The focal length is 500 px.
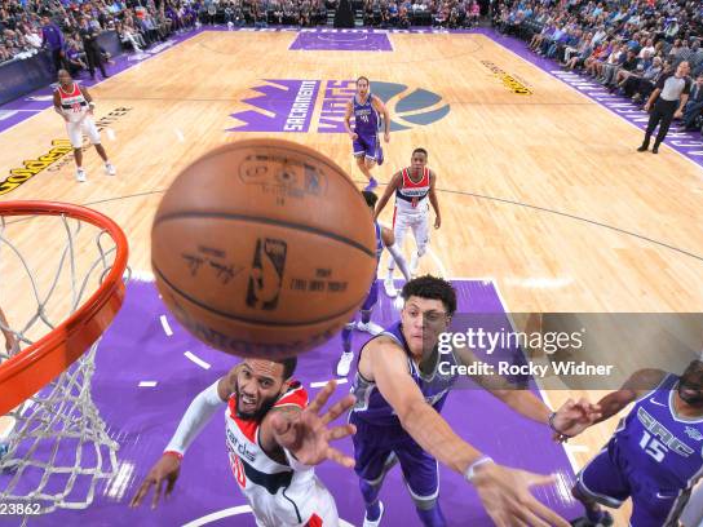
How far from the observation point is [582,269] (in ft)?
18.4

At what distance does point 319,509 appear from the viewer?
7.64 ft

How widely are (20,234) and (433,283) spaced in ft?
18.4

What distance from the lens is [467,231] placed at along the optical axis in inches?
249

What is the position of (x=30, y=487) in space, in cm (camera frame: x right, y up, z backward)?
(-205, -143, -320)

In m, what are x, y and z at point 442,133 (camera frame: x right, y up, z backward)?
(1.80, 2.56, -9.91)

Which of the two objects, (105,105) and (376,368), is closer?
(376,368)

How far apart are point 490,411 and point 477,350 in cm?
66

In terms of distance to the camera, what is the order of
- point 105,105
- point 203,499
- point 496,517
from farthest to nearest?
point 105,105
point 203,499
point 496,517

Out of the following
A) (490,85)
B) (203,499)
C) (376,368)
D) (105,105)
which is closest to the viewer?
(376,368)

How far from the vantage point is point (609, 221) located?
6.64m

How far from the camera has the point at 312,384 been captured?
402 cm

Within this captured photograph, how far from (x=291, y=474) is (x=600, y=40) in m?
16.6

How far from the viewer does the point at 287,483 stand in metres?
2.24

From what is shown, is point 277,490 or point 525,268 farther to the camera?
point 525,268

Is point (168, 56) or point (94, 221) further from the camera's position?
point (168, 56)

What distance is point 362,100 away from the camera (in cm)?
711

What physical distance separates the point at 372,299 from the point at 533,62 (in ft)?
49.7

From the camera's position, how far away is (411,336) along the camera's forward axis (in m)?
2.30

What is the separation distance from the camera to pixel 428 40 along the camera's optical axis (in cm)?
1958

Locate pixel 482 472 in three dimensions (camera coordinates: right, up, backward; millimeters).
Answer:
(370, -589, -1419)

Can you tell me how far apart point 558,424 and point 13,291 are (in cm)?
515

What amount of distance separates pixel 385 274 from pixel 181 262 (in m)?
4.11
